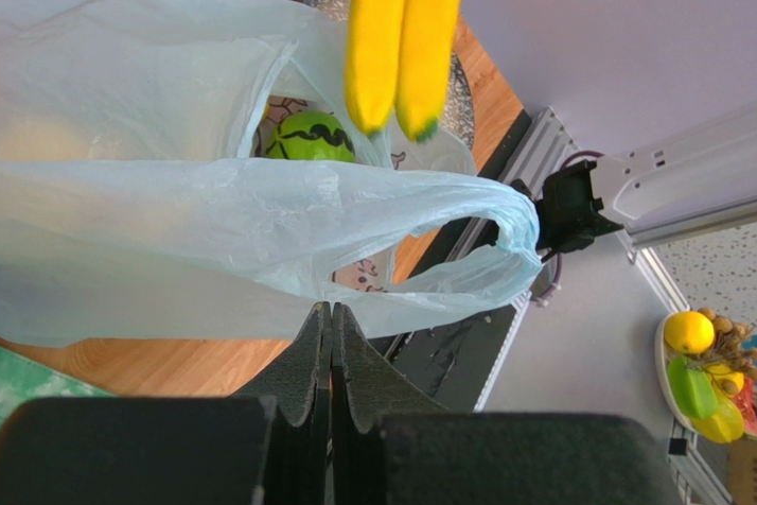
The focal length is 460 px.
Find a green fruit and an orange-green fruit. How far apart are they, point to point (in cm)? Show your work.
Green fruit: at (689, 382), depth ≈ 72.3 cm
Orange-green fruit: at (689, 334), depth ≈ 74.1 cm
Gap in the image plane ≈ 7.5 cm
Depth gap = 74.1 - 72.3 = 1.8 cm
Straight-line distance = sqrt(gap in the image plane^2 + depth gap^2) = sqrt(7.5^2 + 1.8^2) = 7.7 cm
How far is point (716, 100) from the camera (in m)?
0.65
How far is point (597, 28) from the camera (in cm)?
66.4
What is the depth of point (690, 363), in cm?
73.6
